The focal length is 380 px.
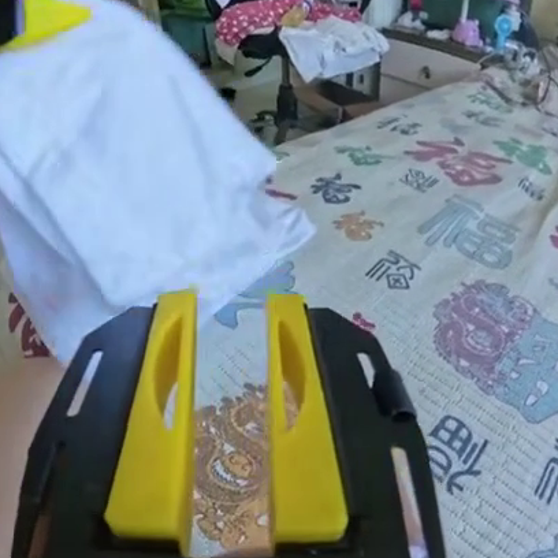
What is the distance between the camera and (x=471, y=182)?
0.693 metres

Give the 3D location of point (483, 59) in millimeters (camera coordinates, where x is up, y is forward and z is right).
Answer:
(965, 1438, 927)

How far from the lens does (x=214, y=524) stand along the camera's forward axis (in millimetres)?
288

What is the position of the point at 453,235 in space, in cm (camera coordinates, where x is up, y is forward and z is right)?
(6.8, 56.9, 27.2)

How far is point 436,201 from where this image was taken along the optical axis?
25.12 inches

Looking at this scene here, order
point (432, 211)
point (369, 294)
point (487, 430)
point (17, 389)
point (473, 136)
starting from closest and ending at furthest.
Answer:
point (17, 389)
point (487, 430)
point (369, 294)
point (432, 211)
point (473, 136)

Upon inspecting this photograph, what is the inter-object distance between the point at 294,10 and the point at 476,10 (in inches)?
34.70

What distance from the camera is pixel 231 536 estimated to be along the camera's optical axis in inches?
11.07

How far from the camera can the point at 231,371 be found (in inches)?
15.66

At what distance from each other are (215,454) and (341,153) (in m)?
0.618

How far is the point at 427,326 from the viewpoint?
446mm

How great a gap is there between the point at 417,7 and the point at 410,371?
2.088 m

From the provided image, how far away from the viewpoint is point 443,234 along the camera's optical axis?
0.572 metres

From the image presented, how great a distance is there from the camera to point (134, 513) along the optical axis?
2.18 inches

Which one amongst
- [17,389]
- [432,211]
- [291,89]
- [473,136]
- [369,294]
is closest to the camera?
[17,389]

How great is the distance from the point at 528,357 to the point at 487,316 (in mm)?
74

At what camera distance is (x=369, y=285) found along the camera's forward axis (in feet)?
1.616

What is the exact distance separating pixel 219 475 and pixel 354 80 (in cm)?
218.4

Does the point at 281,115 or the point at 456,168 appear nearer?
the point at 456,168

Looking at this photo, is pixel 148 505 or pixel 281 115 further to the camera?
pixel 281 115

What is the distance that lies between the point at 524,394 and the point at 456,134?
70.5 centimetres

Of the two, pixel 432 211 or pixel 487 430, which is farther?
pixel 432 211

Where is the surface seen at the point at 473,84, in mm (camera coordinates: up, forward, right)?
(699, 1211, 718)
